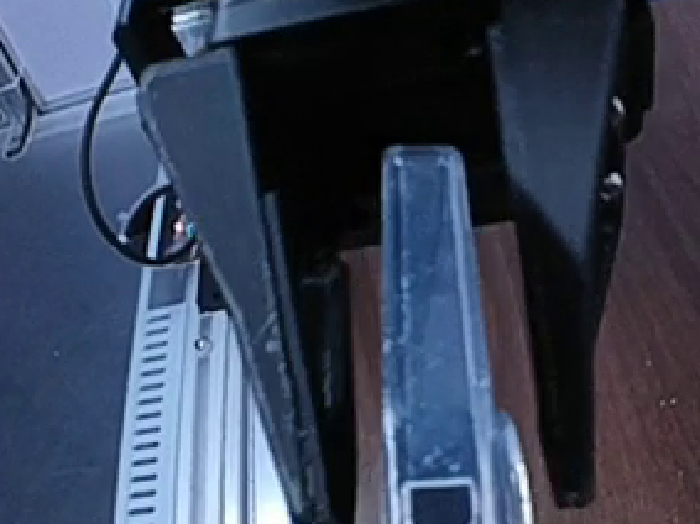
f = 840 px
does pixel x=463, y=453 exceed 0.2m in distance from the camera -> no
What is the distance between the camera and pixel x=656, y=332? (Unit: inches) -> 18.0in
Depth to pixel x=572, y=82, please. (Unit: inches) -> 4.8in
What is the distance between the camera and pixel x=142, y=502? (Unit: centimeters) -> 47.3cm
